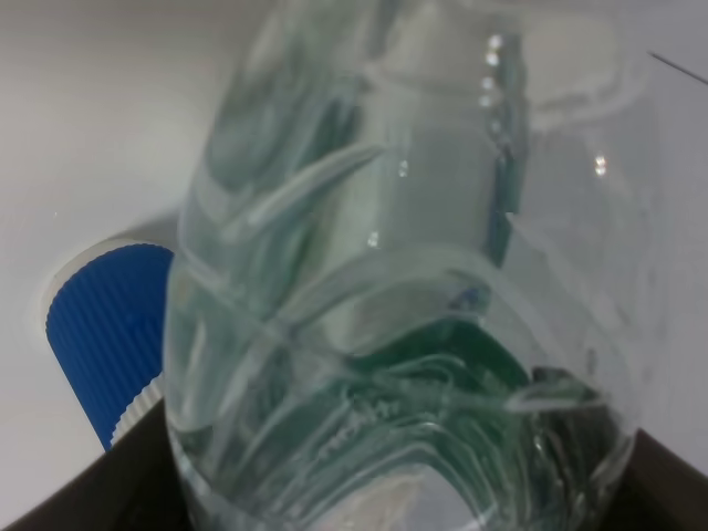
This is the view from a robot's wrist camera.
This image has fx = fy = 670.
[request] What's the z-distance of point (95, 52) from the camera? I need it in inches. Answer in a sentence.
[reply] Seen from the camera, point (95, 52) lies at a depth of 7.7 in.
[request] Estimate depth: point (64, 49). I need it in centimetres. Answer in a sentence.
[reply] The camera is separated from point (64, 49) by 18.9 cm.
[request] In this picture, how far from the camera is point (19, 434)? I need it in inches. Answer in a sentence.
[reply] The z-distance from the camera to point (19, 434) is 9.7 in.
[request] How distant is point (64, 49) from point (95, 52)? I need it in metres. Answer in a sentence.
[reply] A string stretched from point (95, 52) to point (64, 49) would measure 0.009 m.
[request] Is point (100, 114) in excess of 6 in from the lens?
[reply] yep
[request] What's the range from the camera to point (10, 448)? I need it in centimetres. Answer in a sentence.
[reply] In this image, the depth of point (10, 448) is roughly 24.6 cm.
